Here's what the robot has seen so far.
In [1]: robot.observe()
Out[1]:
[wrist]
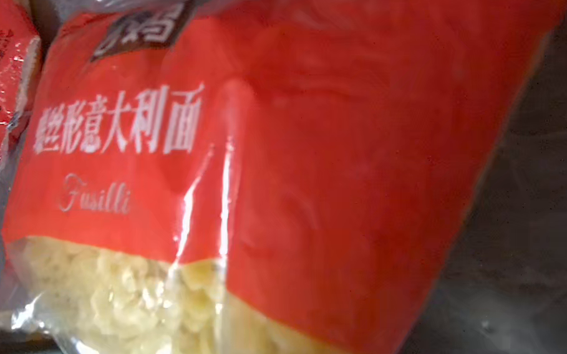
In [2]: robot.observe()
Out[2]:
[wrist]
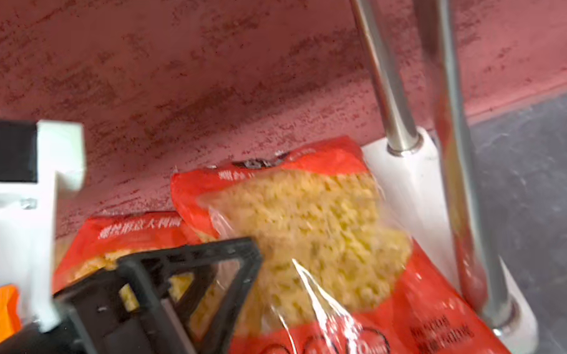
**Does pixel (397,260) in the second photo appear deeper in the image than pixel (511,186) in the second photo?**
No.

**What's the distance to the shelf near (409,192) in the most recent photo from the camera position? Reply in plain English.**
The z-distance from the camera to the shelf near (409,192) in the most recent photo is 34.0 cm.

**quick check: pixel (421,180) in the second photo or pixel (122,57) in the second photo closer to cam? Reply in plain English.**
In the depth comparison of pixel (421,180) in the second photo and pixel (122,57) in the second photo, the closer one is pixel (421,180) in the second photo.

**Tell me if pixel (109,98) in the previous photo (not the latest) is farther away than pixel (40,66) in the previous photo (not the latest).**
No.

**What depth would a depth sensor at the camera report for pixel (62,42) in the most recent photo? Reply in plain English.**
Measured from the camera, pixel (62,42) in the most recent photo is 43.1 cm away.

